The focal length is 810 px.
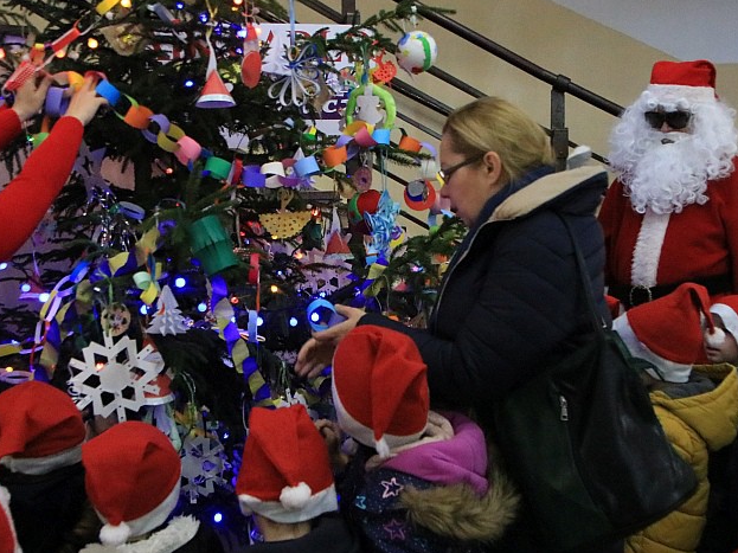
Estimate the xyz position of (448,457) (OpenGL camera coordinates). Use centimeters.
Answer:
(15, -34, -150)

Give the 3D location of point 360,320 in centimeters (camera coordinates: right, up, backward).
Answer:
(-2, -9, -171)

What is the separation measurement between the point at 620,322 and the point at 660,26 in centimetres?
351

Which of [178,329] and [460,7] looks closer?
[178,329]

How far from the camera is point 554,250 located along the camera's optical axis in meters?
1.55

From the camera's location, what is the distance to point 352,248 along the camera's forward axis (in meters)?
2.33

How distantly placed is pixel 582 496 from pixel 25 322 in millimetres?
1568

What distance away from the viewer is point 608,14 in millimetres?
5026

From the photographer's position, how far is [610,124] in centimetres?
518

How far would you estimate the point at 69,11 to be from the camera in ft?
6.89

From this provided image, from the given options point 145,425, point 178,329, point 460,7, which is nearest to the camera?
point 145,425

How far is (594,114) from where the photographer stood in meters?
5.16

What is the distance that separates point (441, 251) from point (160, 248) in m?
0.73

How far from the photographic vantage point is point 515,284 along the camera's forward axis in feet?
5.05

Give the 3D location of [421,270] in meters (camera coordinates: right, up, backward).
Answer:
(0.14, 0.02, -2.18)

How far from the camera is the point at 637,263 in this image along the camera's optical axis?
9.05 feet

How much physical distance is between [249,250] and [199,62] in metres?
0.54

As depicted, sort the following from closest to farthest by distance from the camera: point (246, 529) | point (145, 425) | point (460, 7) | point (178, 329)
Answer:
point (145, 425) < point (178, 329) < point (246, 529) < point (460, 7)

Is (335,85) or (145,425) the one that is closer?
(145,425)

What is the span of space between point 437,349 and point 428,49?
103cm

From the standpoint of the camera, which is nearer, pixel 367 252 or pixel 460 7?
pixel 367 252

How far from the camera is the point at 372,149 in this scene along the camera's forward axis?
7.51 ft

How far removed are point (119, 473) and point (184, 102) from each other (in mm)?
1041
